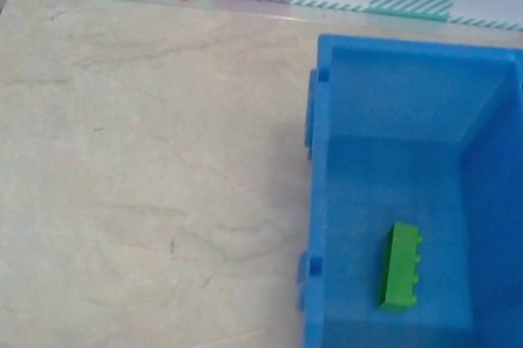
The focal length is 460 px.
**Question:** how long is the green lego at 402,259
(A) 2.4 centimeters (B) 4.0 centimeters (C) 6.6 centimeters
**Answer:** C

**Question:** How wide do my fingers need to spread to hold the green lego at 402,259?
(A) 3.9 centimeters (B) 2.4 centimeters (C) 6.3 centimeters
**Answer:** B

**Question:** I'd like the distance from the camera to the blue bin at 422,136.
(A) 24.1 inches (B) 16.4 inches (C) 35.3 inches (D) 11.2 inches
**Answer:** B

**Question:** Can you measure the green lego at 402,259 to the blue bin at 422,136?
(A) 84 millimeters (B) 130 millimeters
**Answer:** B

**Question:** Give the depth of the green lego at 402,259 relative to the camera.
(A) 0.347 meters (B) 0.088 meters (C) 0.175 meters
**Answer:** A

